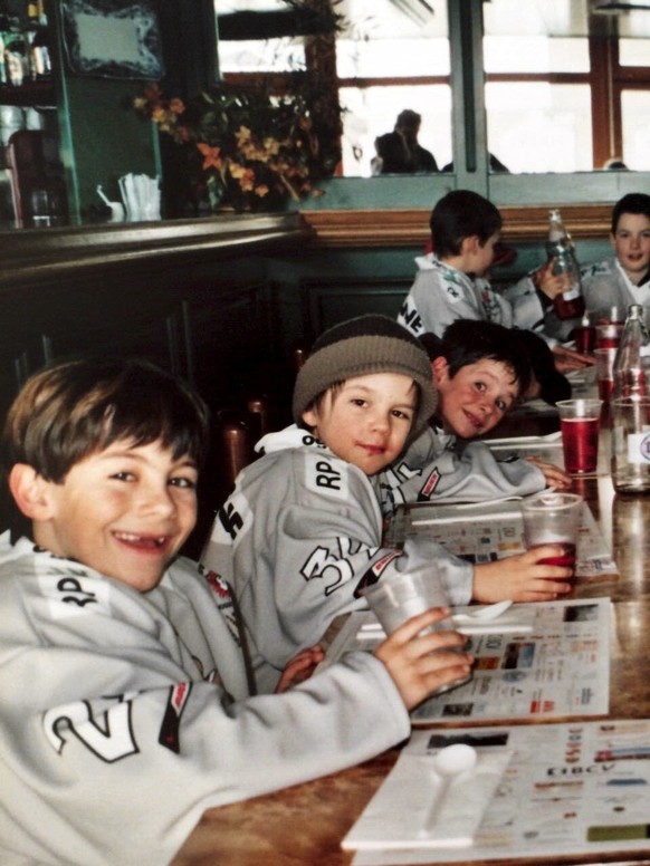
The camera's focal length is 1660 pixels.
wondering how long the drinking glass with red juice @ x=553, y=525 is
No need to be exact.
0.1 m
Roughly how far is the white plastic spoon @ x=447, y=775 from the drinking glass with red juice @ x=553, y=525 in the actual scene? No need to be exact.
0.6 m
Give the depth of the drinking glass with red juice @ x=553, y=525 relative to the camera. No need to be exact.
2.1 m
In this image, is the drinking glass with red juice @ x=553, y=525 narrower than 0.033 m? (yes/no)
no
